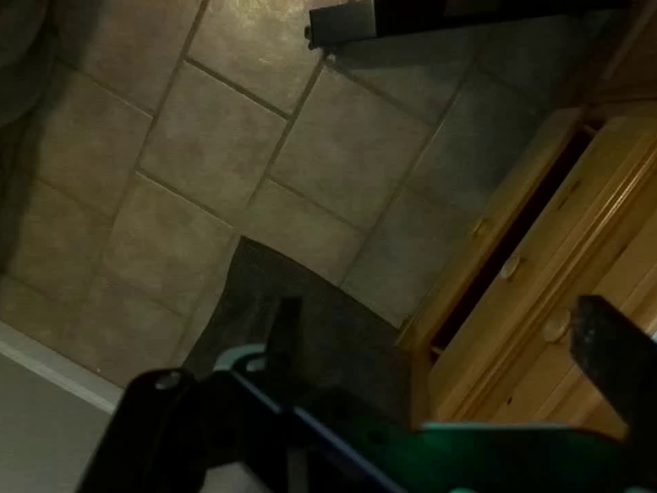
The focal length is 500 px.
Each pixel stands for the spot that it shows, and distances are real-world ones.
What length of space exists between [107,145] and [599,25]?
1.19 meters

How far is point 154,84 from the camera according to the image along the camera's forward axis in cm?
125.5

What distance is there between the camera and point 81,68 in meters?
1.28

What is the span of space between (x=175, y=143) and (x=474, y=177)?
2.436 feet

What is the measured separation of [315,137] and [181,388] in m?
1.14

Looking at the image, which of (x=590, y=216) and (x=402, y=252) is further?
(x=402, y=252)

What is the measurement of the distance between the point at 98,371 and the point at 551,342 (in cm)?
133.4

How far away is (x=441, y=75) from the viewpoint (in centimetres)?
113.0

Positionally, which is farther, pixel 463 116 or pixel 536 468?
pixel 463 116

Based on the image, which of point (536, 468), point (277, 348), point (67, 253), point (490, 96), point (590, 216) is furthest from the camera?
point (67, 253)

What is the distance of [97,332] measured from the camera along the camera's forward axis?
1457mm

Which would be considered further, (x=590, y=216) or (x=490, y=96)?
(x=490, y=96)

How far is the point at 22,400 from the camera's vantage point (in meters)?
1.37

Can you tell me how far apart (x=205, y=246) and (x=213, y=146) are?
259 mm

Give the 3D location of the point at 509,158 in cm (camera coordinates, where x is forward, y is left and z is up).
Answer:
(114.1, -41.6, 20.2)

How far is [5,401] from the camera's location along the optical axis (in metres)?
1.34

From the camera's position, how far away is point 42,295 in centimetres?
146.5

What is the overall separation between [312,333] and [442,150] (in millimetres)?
566

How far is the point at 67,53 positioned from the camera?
1.28 meters

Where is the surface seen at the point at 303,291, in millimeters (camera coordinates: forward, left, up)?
(1290, 63, -115)

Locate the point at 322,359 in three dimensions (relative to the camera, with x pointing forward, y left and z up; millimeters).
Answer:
(1318, 15, -296)

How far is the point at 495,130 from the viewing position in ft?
3.72

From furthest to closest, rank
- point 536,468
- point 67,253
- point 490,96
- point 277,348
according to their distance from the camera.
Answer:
1. point 67,253
2. point 490,96
3. point 277,348
4. point 536,468
